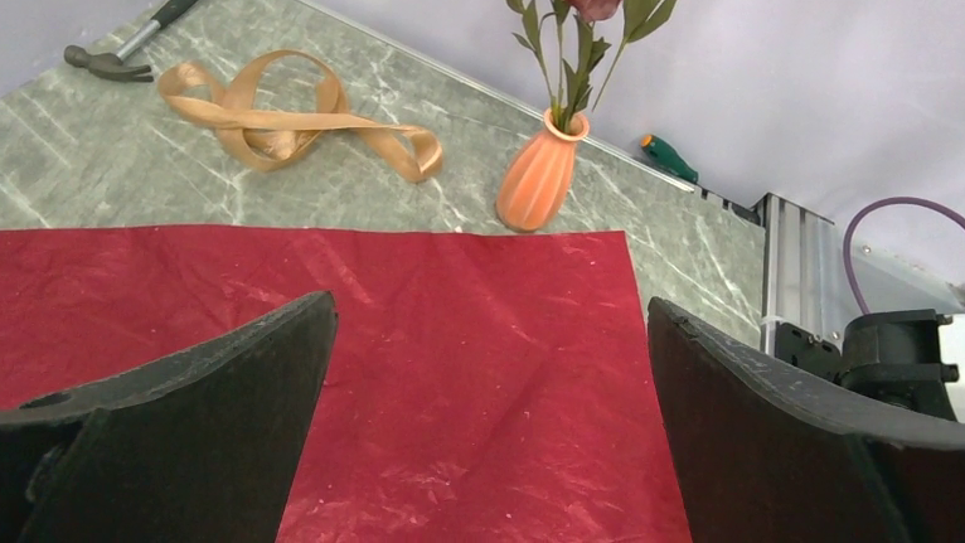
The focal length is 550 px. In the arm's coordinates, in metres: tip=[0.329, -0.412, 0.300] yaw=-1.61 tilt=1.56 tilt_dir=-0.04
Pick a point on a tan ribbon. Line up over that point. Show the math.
Tan ribbon: at (266, 136)
Where the gripper would land: (390, 518)
Gap right in the picture ≈ -0.157 m
Gap up in the picture ≈ 0.292 m
Picture right, in the arm's axes = (cos(yaw), sin(yaw)) = (cos(-1.61), sin(-1.61)) = (-0.039, -0.999)
Picture up, in the arm's axes = (-sin(yaw), cos(yaw)) = (0.999, -0.039)
Move = gap right * picture right + gap up * picture up = -0.157 * (-0.039, -0.999) + 0.292 * (0.999, -0.039) = (0.298, 0.145) m
Goal = tip + move = (0.329, -0.412) + (0.298, 0.145) = (0.627, -0.267) m
Distance to move = sqrt(0.298^2 + 0.145^2) = 0.331 m
Lined up already (within 0.02 m)? 0.331 >= 0.02, so no
